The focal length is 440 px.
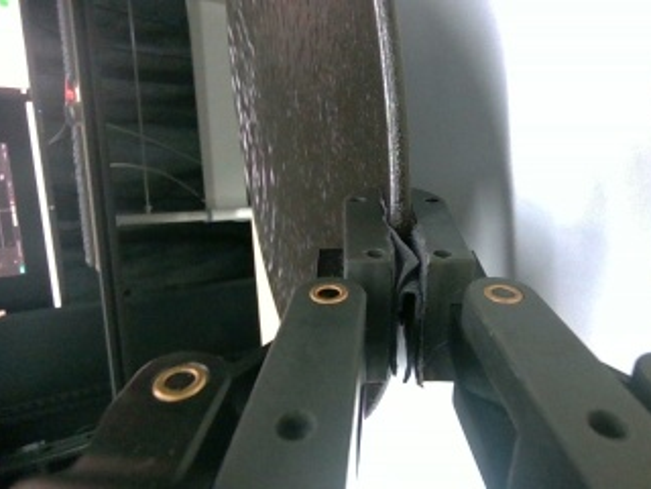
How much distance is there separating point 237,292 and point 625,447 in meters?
1.480

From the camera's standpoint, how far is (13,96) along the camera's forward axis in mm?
1297

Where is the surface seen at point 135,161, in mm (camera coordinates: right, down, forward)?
(-602, -263, 1457)

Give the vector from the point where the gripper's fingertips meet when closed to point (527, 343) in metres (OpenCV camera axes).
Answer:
(0.017, 0.020, -0.042)

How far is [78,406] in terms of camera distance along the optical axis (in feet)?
4.540

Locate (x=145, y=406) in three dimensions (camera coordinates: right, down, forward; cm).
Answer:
(-2.4, 2.2, 6.1)

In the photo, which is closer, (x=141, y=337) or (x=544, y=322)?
(x=544, y=322)

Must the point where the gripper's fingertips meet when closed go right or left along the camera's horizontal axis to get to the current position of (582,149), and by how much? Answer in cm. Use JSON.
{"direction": "right", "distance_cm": 5.2}

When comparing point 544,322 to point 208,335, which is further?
point 208,335

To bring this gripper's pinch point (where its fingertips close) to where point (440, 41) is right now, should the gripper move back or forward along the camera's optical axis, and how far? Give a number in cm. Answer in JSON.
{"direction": "forward", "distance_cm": 4.4}

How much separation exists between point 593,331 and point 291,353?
0.278 ft

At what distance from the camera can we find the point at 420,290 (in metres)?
0.092

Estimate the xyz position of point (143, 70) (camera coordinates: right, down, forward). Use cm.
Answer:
(-57.9, -55.7, 146.1)

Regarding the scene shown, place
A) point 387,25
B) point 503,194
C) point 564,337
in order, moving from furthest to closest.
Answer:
point 503,194 → point 387,25 → point 564,337

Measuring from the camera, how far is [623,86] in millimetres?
97

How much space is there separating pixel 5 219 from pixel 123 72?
55.1 cm

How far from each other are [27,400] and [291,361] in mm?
1589

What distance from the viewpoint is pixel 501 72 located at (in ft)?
0.419

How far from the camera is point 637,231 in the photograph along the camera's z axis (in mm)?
96

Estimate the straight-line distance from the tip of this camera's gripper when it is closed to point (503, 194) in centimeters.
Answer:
4.9

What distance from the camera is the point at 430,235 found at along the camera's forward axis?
0.317 feet

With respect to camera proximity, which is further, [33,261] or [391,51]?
[33,261]

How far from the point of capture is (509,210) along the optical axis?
0.130 m

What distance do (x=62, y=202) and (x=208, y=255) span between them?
1.471 feet

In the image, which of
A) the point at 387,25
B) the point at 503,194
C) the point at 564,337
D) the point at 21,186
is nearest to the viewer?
the point at 564,337

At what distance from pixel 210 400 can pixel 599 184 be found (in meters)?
0.100

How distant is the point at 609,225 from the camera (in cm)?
10.2
